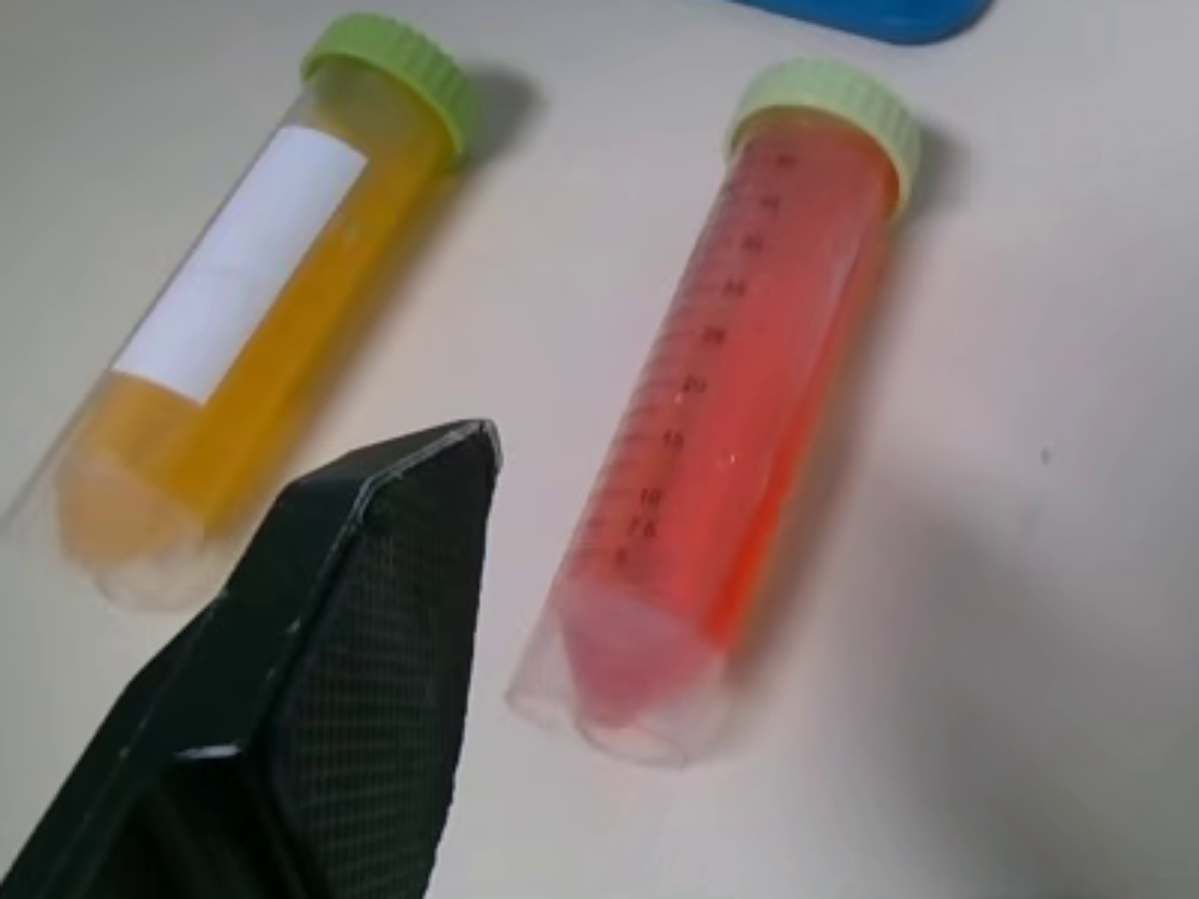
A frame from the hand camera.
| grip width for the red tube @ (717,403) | 28 mm. |
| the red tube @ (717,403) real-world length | 120 mm. |
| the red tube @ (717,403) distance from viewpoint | 180 mm. |
